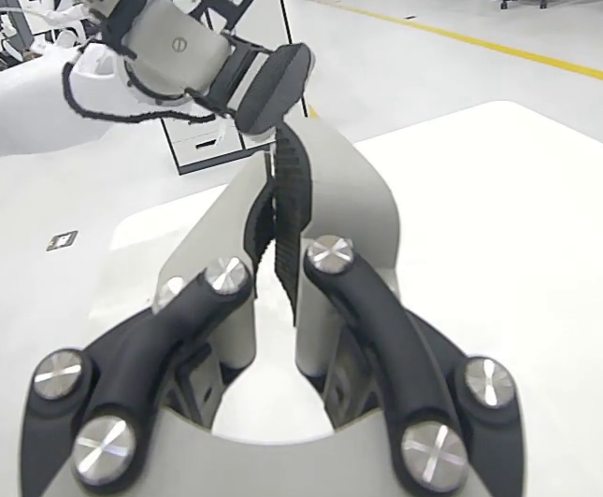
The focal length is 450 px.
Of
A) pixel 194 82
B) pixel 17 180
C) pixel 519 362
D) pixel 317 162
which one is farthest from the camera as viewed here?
pixel 17 180

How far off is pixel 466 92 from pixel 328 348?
287.9 cm

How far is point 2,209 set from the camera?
2736 millimetres

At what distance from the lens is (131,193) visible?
8.390 feet

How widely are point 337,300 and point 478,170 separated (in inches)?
19.69

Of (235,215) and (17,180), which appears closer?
(235,215)

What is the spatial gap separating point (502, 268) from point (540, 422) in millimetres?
140

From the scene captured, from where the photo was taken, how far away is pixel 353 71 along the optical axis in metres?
3.437

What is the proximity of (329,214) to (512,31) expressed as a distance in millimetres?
4079

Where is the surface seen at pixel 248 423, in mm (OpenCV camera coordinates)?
(-35, 119, 332)

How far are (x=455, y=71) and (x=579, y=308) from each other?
3.000m

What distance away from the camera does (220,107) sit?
25.0cm

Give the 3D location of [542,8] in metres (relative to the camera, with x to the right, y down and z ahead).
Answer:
(2.158, -2.072, 3.717)

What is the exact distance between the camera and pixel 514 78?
2.621m

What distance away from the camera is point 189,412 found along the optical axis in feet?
0.280

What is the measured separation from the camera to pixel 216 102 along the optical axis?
0.250m

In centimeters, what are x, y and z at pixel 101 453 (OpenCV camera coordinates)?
(-2.5, 2.7, 6.0)

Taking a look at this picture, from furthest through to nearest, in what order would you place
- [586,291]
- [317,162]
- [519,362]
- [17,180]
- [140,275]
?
[17,180]
[140,275]
[586,291]
[519,362]
[317,162]

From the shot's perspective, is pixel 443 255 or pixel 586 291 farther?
pixel 443 255

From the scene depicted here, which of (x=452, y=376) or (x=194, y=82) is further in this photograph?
(x=194, y=82)

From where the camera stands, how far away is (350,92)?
10.061 feet

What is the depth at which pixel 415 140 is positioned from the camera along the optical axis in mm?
627

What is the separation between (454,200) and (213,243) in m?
0.440
